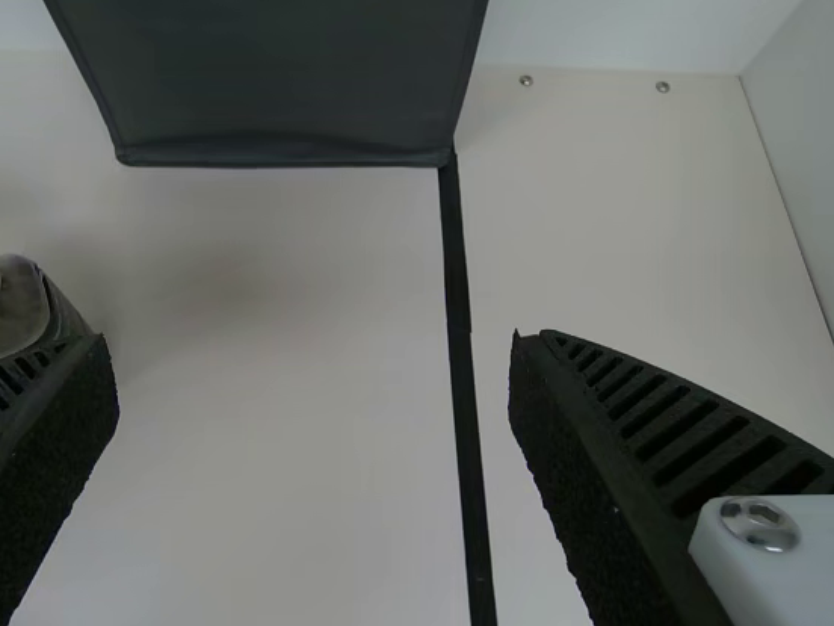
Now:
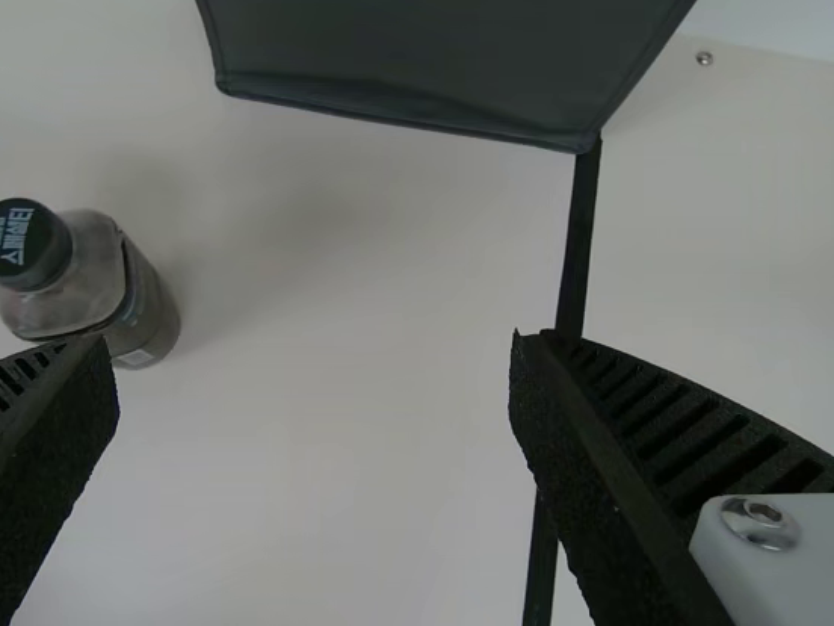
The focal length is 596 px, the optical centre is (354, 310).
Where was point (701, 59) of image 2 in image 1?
[524, 81]
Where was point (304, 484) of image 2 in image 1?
[245, 487]
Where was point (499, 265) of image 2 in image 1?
[388, 267]
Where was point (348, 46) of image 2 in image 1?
[223, 103]
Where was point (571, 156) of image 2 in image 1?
[433, 170]
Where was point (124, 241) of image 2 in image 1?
[45, 277]
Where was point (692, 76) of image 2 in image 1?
[518, 96]
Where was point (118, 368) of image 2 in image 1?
hidden
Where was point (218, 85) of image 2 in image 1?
[119, 158]
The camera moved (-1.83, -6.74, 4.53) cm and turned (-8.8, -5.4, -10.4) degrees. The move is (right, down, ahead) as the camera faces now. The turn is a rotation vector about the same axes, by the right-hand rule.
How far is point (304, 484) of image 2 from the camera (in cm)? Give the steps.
Same point in image 1: (245, 487)
Lens distortion: small
Corrected for the turn = (245, 487) rotated by (8.8, 5.4, 10.4) degrees = (284, 373)
Disparity in y = 373 − 484 = -111 px
Pixels from centre = 373 − 310 = 63 px
Depth = (focal length × move down − pixels from centre × move ahead) ÷ disparity = (596 × (-6.74) − 63 × 4.53) ÷ (-111) = (-4017.04 − 285.39) ÷ (-111) = -4302.43 ÷ (-111) = 38.8 cm
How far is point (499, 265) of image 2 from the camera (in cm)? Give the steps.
Same point in image 1: (388, 267)
Lens distortion: small
Corrected for the turn = (388, 267) rotated by (8.8, 5.4, 10.4) degrees = (462, 185)
Disparity in y = 185 − 265 = -80 px
Pixels from centre = 185 − 310 = -125 px
Depth = (focal length × move down − pixels from centre × move ahead) ÷ disparity = (596 × (-6.74) − (-125) × 4.53) ÷ (-80) = (-4017.04 − (-566.25)) ÷ (-80) = -3450.79 ÷ (-80) = 43.1 cm
